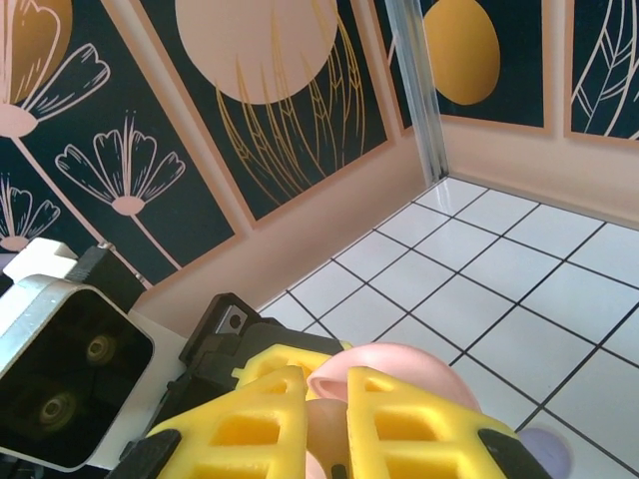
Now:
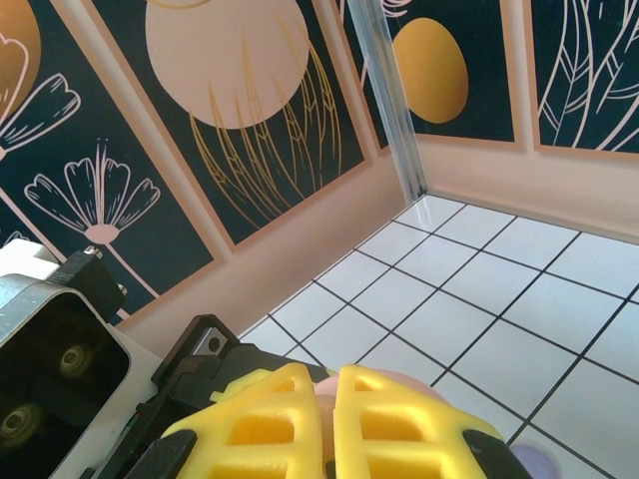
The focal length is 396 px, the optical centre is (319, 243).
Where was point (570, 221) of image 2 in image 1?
[596, 210]
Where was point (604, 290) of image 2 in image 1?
[626, 282]
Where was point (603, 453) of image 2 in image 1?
[615, 440]
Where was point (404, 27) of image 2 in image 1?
[437, 3]
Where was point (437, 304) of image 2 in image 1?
[456, 288]
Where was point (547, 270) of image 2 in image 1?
[569, 260]
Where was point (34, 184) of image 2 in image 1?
[64, 154]
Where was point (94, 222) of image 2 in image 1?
[121, 193]
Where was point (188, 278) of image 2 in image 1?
[209, 252]
